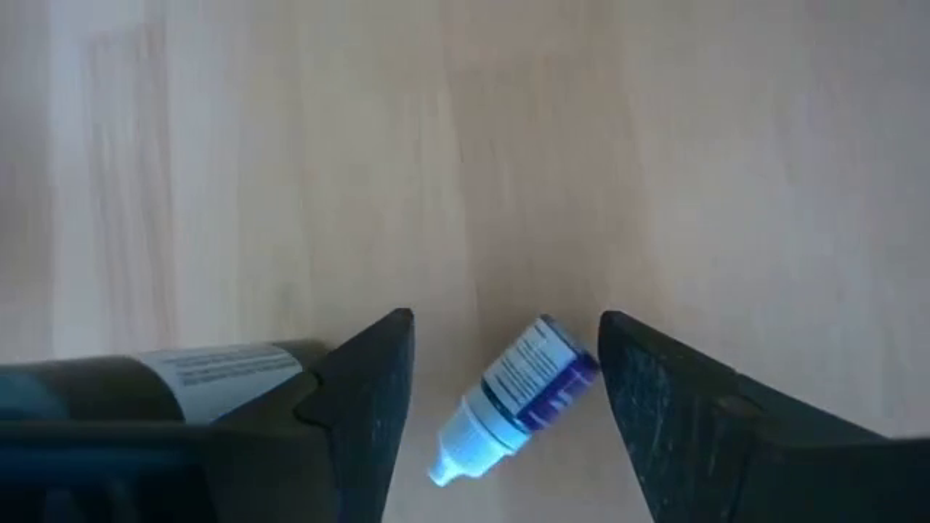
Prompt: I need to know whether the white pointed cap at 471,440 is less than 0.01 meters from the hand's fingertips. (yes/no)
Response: No

